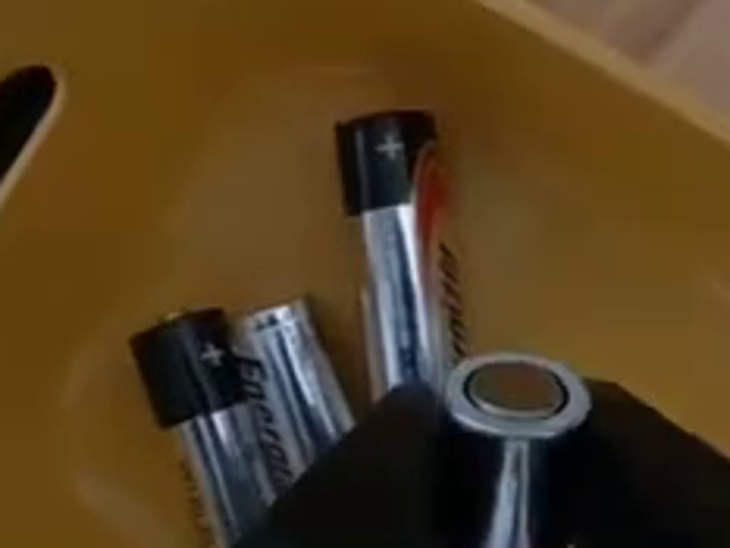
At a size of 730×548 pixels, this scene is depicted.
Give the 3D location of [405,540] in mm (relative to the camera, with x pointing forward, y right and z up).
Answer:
(71, 3, -19)

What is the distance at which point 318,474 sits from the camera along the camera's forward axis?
82mm

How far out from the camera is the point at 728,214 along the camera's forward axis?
126 mm

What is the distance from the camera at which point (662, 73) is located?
0.139 meters

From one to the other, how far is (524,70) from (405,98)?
0.026 meters

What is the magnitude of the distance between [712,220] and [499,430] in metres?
0.054

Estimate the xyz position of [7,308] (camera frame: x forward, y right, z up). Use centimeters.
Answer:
(12.9, -4.5, -0.4)

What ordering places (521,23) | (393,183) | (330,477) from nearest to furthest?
(330,477), (521,23), (393,183)

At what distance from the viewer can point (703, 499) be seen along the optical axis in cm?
7.6

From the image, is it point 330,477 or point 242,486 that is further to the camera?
point 242,486

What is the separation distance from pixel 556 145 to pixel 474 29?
0.027 m

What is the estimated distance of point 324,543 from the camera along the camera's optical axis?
69mm

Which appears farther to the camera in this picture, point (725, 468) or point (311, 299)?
point (311, 299)

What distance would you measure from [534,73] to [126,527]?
8.3 cm

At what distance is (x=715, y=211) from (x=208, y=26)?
0.067m

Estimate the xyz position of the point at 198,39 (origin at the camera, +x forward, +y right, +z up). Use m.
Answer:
(0.124, -0.020, 0.029)

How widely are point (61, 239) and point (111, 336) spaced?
1.9 centimetres

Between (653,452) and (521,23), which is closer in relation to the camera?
(653,452)

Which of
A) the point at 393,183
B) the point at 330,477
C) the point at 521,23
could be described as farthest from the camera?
the point at 393,183

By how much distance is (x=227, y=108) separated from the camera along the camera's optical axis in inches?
5.43

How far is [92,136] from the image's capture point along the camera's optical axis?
124 mm

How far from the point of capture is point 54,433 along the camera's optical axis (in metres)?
0.140

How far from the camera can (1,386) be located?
132mm
